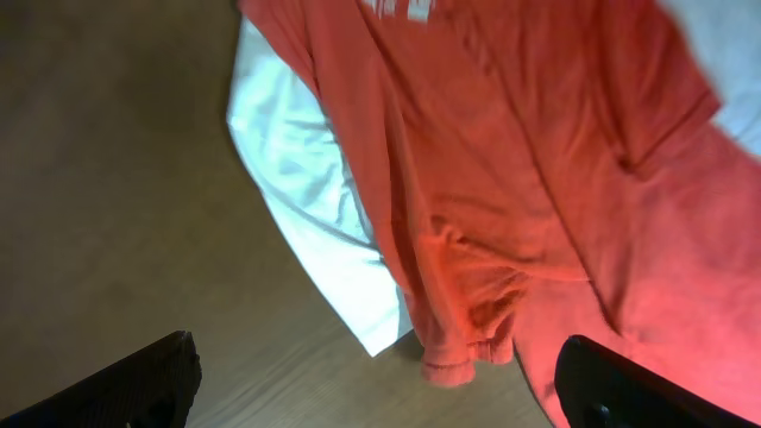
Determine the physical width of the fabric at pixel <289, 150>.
Best guess: 3 inches.
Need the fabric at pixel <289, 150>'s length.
That's around 10 inches.
